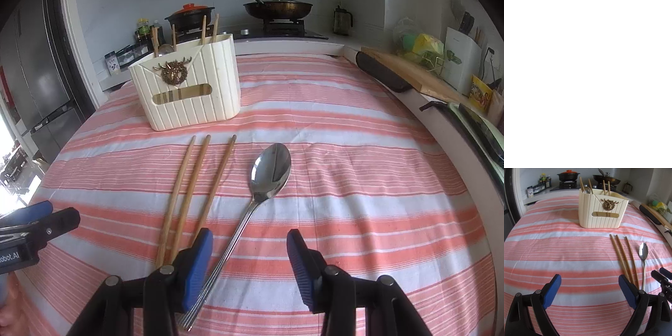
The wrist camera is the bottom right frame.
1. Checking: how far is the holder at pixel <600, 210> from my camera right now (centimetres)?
22.4cm
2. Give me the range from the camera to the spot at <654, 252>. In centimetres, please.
24.3cm
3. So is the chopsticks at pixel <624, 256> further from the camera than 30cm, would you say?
no
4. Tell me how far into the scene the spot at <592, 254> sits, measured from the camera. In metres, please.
0.209m
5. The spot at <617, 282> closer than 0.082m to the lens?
no
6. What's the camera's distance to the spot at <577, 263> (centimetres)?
19.2cm
